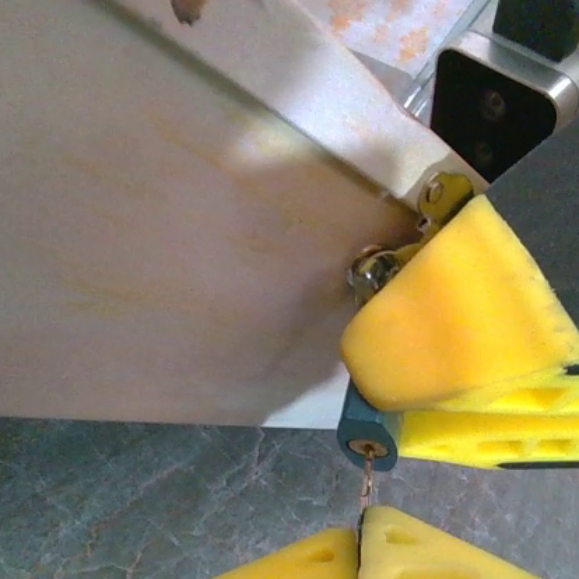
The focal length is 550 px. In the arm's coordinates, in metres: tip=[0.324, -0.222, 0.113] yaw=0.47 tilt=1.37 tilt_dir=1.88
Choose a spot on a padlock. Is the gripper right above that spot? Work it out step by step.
Padlock: at (364, 437)
Where the gripper would land: below the picture
Offset right in the picture ≈ -0.004 m
Offset up in the picture ≈ 0.017 m
Picture right, in the arm's axes = (cos(yaw), sin(yaw)) = (cos(0.47), sin(0.47)) = (0.892, 0.453)
Picture up, in the arm's axes = (-sin(yaw), cos(yaw)) = (-0.453, 0.892)
Move = offset right * picture right + offset up * picture up = -0.004 * (0.892, 0.453) + 0.017 * (-0.453, 0.892) = (-0.011, 0.013) m
New position = tip + move = (0.324, -0.222) + (-0.011, 0.013) = (0.313, -0.209) m
Length of the move = sqrt((-0.011)^2 + 0.013^2) = 0.017 m
Lined up (within 0.02 m)? 0.017 < 0.02, so yes
